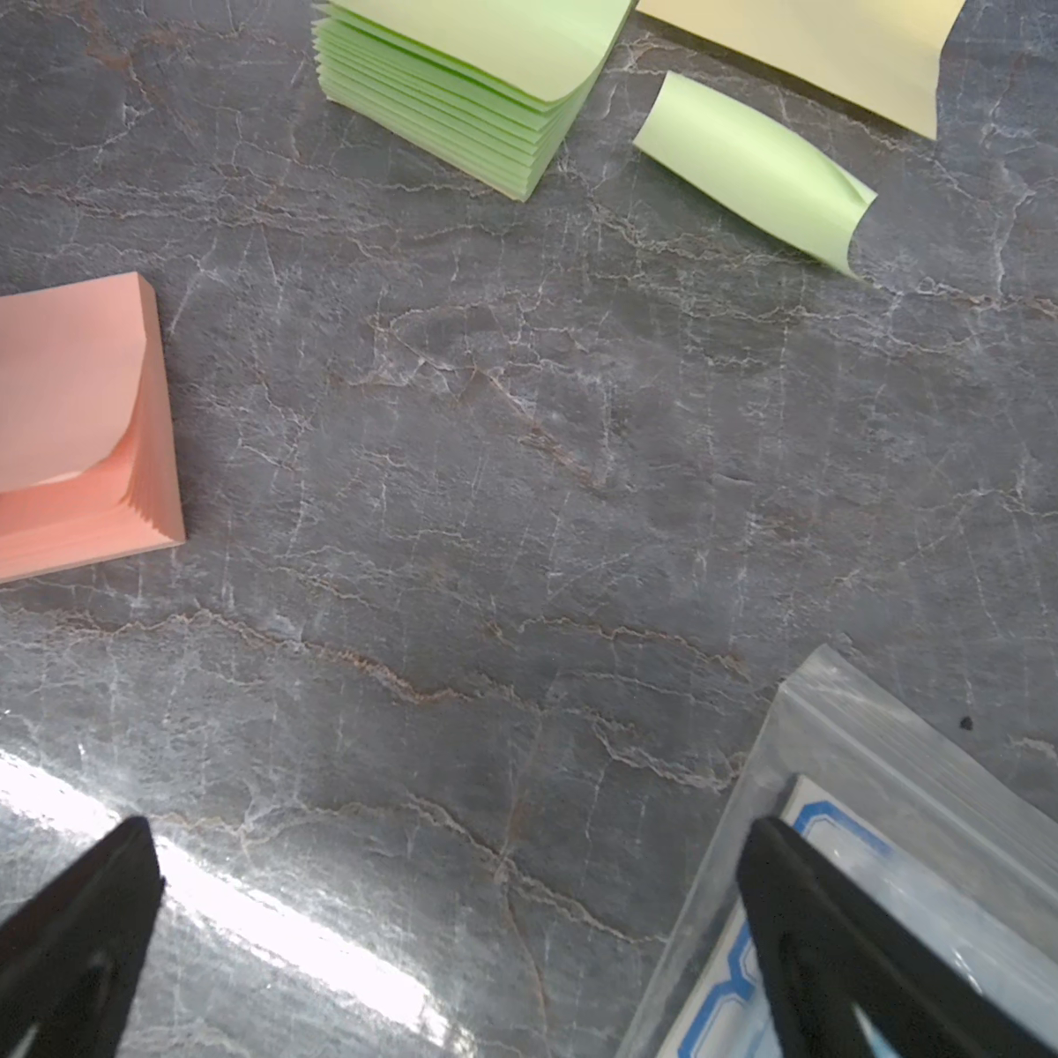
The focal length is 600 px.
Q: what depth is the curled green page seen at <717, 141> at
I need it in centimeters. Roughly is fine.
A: approximately 20 cm
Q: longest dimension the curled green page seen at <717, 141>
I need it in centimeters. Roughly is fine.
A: approximately 8 cm
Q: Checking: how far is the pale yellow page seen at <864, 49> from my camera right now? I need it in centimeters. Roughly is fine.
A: approximately 21 cm
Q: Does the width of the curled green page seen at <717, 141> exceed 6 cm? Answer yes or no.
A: no
